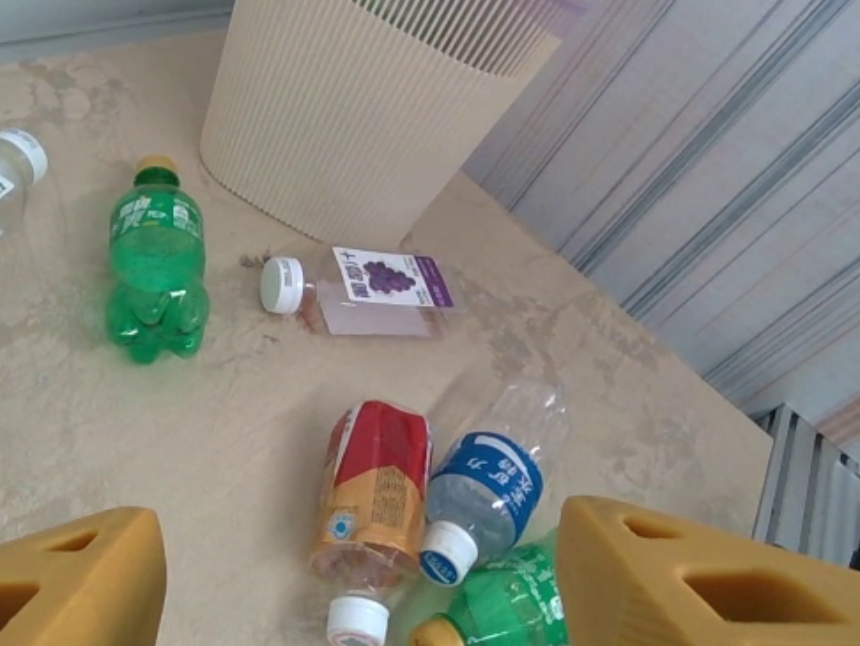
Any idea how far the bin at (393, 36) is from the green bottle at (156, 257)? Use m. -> Estimated: 0.205 m.
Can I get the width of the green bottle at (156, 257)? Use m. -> It measures about 0.058 m.
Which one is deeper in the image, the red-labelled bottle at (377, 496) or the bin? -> the bin
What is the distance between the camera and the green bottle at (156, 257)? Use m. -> About 0.422 m.
